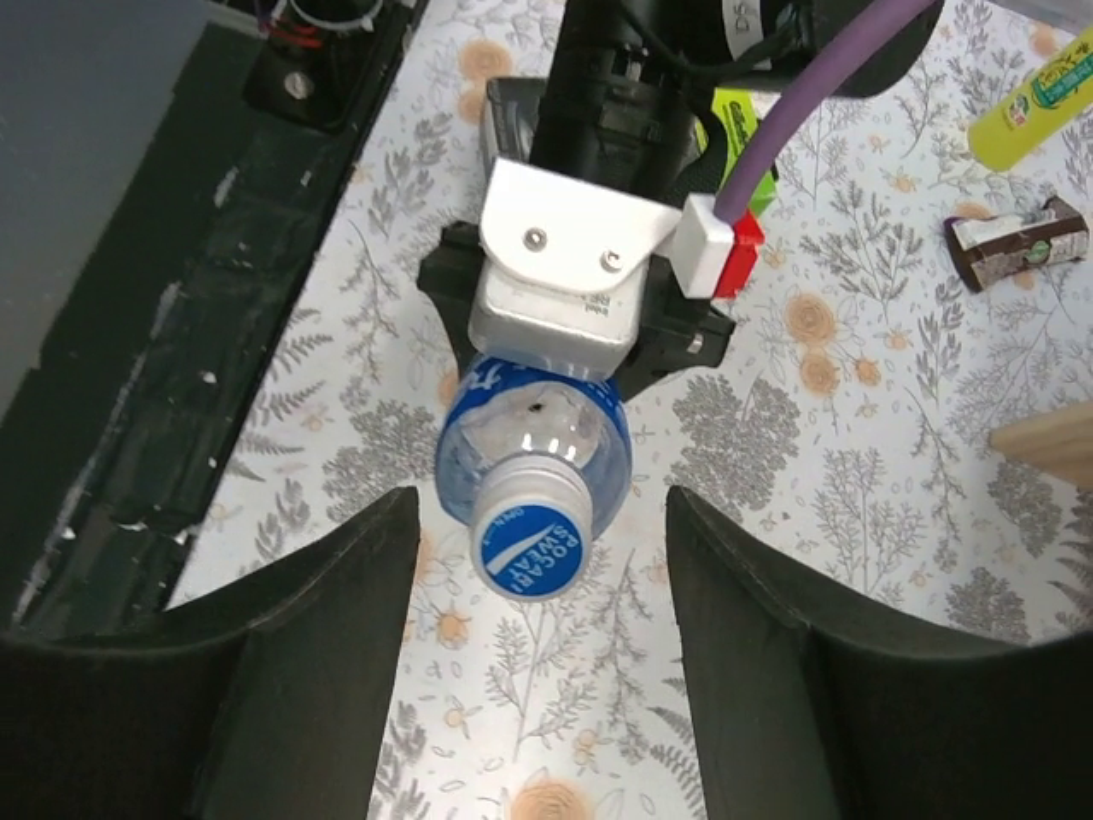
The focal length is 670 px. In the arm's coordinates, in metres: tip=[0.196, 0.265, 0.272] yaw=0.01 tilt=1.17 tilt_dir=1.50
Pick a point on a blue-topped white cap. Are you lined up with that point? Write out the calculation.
Blue-topped white cap: pixel (533, 511)
Where the gripper would land if lowered vertically: (534, 509)
Offset right in the picture ≈ 0.000 m
Offset up in the picture ≈ 0.000 m
Picture right, in the arm's axes = (cos(yaw), sin(yaw)) = (cos(0.01), sin(0.01)) = (1.000, 0.010)
Picture up, in the arm's axes = (-sin(yaw), cos(yaw)) = (-0.010, 1.000)
Move = offset right * picture right + offset up * picture up = 0.000 * (1.000, 0.010) + 0.000 * (-0.010, 1.000) = (0.000, 0.000) m
Target = tip + move = (0.196, 0.265) + (0.000, 0.000) = (0.196, 0.265) m
Length of the move = sqrt(0.000^2 + 0.000^2) = 0.000 m
Lined up (within 0.02 m)? 0.000 < 0.02, so yes
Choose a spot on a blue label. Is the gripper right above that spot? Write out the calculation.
Blue label: pixel (533, 547)
Where the gripper would land if lowered vertically: (534, 509)
Offset right in the picture ≈ 0.001 m
Offset up in the picture ≈ -0.008 m
Picture right, in the arm's axes = (cos(yaw), sin(yaw)) = (cos(0.01), sin(0.01)) = (1.000, 0.010)
Picture up, in the arm's axes = (-sin(yaw), cos(yaw)) = (-0.010, 1.000)
Move = offset right * picture right + offset up * picture up = 0.001 * (1.000, 0.010) + (-0.008) * (-0.010, 1.000) = (0.001, -0.008) m
Target = tip + move = (0.196, 0.265) + (0.001, -0.008) = (0.197, 0.257) m
Length of the move = sqrt(0.001^2 + (-0.008)^2) = 0.008 m
Lined up (within 0.02 m)? 0.008 < 0.02, so yes
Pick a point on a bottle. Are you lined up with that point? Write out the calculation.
Bottle: pixel (533, 448)
Where the gripper would land if lowered vertically: (534, 509)
Offset right in the picture ≈ 0.002 m
Offset up in the picture ≈ 0.019 m
Picture right, in the arm's axes = (cos(yaw), sin(yaw)) = (cos(0.01), sin(0.01)) = (1.000, 0.010)
Picture up, in the arm's axes = (-sin(yaw), cos(yaw)) = (-0.010, 1.000)
Move = offset right * picture right + offset up * picture up = 0.002 * (1.000, 0.010) + 0.019 * (-0.010, 1.000) = (0.002, 0.019) m
Target = tip + move = (0.196, 0.265) + (0.002, 0.019) = (0.198, 0.284) m
Length of the move = sqrt(0.002^2 + 0.019^2) = 0.019 m
Lined up (within 0.02 m)? 0.019 < 0.02, so yes
